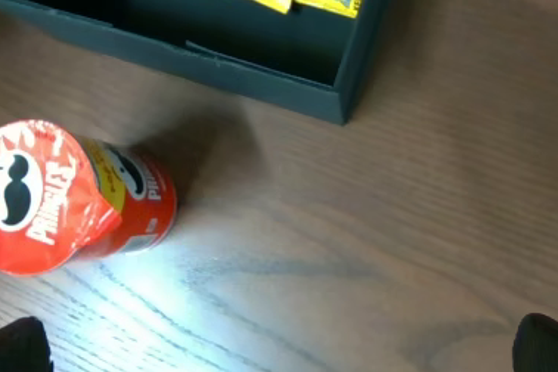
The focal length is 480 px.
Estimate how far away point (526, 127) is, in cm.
27.7
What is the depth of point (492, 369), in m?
0.27
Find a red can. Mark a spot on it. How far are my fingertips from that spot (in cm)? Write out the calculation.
Where the fingertips would meet: at (273, 353), depth ~ 9.5 cm
Red can: at (67, 197), depth ~ 21.5 cm
Ahead = object depth - fingertip depth = 21.5 - 9.5 = 12.0 cm
Right of the fingertips ~ -9.3 cm
Down from the fingertips ~ -2.6 cm
Straight-line distance = sqrt(ahead**2 + right**2 + down**2) = sqrt(12.0**2 + (-9.3)**2 + (-2.6)**2) = 15.4 cm
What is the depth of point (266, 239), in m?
0.30
